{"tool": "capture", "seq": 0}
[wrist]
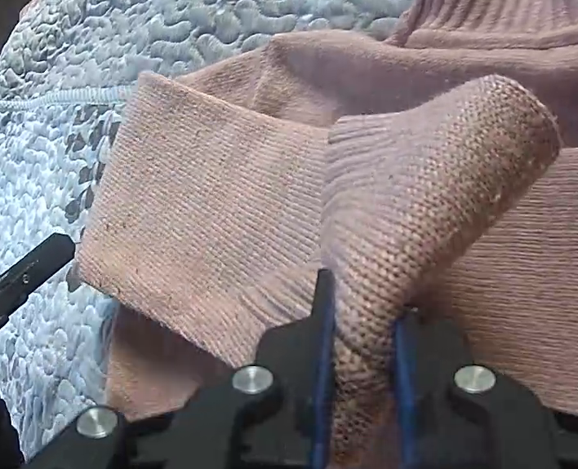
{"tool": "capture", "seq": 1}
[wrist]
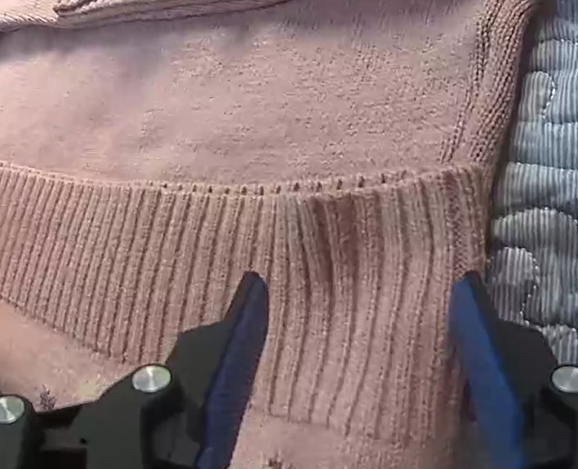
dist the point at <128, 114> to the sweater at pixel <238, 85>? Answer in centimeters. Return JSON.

{"value_cm": 7.4}

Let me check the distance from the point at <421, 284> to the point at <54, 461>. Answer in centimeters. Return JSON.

{"value_cm": 10.9}

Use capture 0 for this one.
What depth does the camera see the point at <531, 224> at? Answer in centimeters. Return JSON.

{"value_cm": 19.1}

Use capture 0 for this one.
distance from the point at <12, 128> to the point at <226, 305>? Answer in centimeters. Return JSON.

{"value_cm": 52.7}

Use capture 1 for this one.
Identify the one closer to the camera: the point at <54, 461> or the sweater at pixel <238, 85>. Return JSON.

{"value": "point at <54, 461>"}

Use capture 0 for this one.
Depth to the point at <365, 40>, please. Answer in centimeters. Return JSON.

{"value_cm": 25.2}

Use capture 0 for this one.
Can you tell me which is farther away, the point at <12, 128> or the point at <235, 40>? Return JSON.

{"value": "point at <12, 128>"}

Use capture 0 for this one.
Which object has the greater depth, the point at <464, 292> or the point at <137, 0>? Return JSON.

{"value": "point at <137, 0>"}

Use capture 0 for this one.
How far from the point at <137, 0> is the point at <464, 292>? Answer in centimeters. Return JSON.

{"value_cm": 44.5}

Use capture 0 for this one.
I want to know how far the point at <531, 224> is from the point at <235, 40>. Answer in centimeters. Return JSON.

{"value_cm": 25.7}

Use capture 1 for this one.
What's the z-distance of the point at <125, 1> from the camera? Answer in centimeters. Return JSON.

{"value_cm": 26.3}

